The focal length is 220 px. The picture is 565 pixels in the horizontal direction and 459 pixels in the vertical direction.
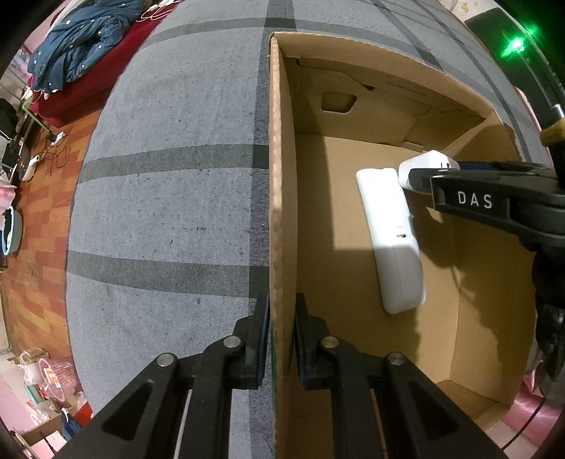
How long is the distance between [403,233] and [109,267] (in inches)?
11.30

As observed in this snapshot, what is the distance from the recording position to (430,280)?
18.4cm

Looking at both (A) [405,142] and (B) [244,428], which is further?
(A) [405,142]

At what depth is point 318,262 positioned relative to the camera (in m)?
0.182

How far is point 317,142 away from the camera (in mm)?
198

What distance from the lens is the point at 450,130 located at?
157 millimetres

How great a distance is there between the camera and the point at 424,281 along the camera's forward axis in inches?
7.25

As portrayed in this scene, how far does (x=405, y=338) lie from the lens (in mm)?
176

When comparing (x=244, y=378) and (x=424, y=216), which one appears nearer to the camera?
(x=244, y=378)

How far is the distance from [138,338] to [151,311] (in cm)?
3.5

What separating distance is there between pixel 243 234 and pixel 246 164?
6.7 cm

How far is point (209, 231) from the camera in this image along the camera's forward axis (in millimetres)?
183

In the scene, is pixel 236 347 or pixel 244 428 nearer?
pixel 236 347

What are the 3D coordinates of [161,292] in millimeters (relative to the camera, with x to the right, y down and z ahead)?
(-108, 44, 175)

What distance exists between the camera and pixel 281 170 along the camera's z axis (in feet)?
0.249

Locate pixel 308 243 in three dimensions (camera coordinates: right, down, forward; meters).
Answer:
(0.025, 0.000, 0.184)

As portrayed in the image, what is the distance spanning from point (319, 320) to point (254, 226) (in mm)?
111

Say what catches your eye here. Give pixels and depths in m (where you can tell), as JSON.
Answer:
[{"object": "grey plaid rug", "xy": [170, 212], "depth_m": 0.183}, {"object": "blue jacket", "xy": [81, 39]}, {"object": "open cardboard box", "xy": [283, 177], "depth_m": 0.078}]
